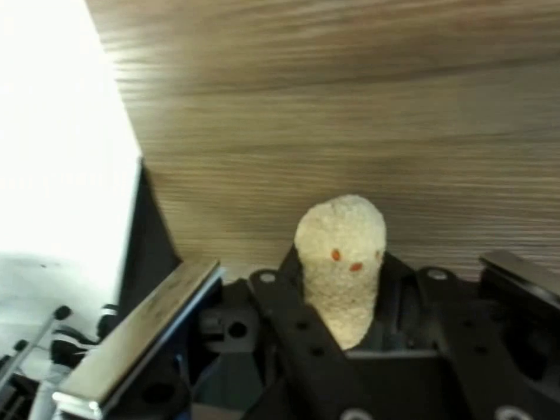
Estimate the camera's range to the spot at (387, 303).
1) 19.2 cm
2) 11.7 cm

2

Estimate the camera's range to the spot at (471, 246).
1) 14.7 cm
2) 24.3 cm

2

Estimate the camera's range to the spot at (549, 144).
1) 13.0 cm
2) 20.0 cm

2

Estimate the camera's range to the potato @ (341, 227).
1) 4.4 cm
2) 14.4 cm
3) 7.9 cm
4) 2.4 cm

2

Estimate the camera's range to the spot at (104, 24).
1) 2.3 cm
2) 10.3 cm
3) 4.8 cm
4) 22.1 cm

4

